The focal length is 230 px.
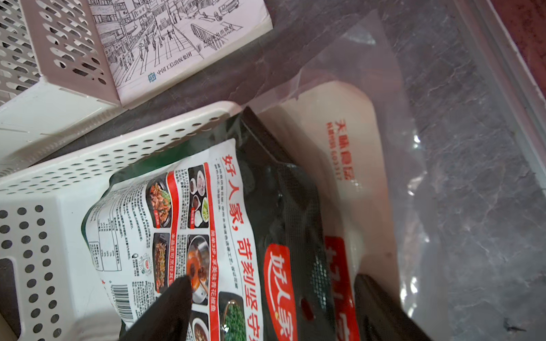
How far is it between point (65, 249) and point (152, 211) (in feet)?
0.604

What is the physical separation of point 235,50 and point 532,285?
1.099 ft

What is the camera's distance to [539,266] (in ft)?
0.651

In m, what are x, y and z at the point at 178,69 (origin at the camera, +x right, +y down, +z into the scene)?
(-0.102, -0.103, 0.243)

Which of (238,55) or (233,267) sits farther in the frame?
(238,55)

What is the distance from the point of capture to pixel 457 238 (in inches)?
8.23

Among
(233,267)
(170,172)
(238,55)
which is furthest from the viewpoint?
(238,55)

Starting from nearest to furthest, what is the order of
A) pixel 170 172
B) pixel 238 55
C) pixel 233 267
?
pixel 233 267 < pixel 170 172 < pixel 238 55

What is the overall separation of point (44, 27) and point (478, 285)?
444mm

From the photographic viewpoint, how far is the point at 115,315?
272 mm

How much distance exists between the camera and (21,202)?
251 millimetres

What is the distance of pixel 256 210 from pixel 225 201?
1.19 inches

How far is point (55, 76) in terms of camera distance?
0.195m

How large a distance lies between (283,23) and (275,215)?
204 millimetres

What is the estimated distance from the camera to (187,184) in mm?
184

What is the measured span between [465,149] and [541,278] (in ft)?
0.374

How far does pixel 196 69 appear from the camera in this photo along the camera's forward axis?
245mm

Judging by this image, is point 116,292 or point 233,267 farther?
point 116,292

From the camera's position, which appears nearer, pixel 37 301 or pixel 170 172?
pixel 170 172

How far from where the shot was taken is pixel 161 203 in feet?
0.636

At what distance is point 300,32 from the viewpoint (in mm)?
232

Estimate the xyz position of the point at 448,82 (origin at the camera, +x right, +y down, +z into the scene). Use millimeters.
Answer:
(160, -75, 208)

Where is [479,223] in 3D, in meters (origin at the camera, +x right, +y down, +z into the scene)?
(0.180, 0.043, 0.206)
